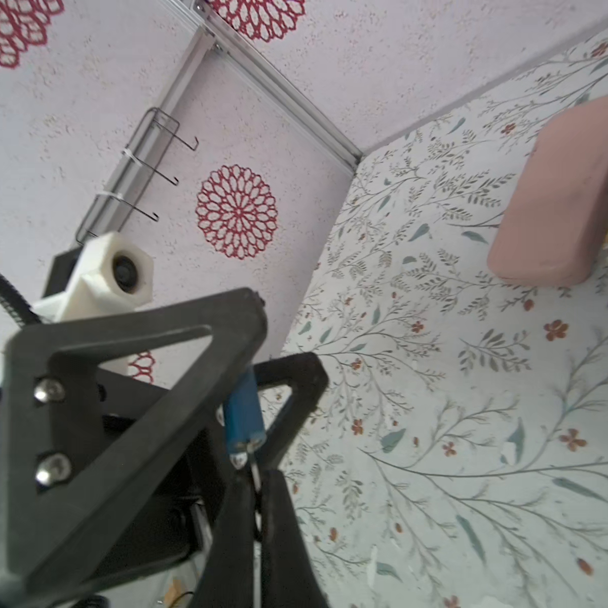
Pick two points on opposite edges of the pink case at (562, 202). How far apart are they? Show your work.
Physical size ≈ 16.6 cm
Edges: (529, 285), (607, 95)
Size in the image = √((607 - 529)² + (285 - 95)²) = 205 px
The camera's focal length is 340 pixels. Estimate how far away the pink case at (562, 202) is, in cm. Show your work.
Distance = focal length · physical size / size in the image = 340 · 16.6 / 205 = 27.5 cm
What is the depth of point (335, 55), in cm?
58.0
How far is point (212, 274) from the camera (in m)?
0.64
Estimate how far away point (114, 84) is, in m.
0.57
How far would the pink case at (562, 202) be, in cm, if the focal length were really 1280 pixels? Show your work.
Distance = focal length · physical size / size in the image = 1280 · 16.6 / 205 = 103.6 cm
